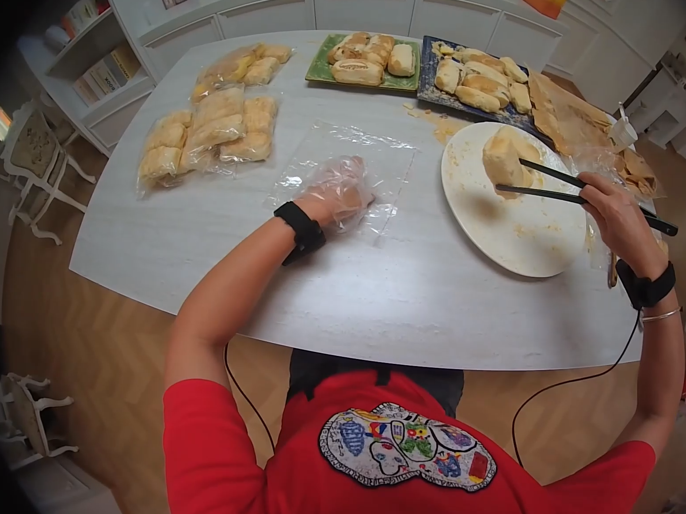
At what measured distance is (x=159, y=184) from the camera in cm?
42.6

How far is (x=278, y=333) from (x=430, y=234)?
265 millimetres

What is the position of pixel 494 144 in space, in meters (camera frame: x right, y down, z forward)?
(0.178, -0.137, 0.266)

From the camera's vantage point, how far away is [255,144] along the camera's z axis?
411 millimetres

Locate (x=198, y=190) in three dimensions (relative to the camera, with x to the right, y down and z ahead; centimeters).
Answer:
(-26.0, -11.8, 42.4)

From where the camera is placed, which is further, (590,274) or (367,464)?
(590,274)

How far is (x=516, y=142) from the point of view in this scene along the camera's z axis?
0.378 meters

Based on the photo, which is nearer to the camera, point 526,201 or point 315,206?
point 315,206

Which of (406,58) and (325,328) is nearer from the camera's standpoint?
(325,328)

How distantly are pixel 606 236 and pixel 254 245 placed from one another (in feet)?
1.318

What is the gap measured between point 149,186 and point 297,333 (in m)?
0.409

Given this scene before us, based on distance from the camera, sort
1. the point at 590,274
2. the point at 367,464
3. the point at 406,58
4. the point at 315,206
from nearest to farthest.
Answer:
1. the point at 367,464
2. the point at 315,206
3. the point at 590,274
4. the point at 406,58

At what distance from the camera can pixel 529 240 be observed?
36.4cm

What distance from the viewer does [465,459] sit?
0.621 feet

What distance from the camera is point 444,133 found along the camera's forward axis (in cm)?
44.1

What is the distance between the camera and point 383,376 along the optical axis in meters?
0.445

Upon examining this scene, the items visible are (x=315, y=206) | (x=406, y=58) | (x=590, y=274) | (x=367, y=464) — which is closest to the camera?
(x=367, y=464)

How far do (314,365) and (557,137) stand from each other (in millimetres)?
756

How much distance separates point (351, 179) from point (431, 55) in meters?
0.475

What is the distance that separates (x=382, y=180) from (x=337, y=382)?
0.358 metres

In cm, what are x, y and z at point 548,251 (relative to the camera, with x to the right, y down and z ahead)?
(34.3, -1.2, 35.9)

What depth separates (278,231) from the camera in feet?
0.941

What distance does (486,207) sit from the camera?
0.384m
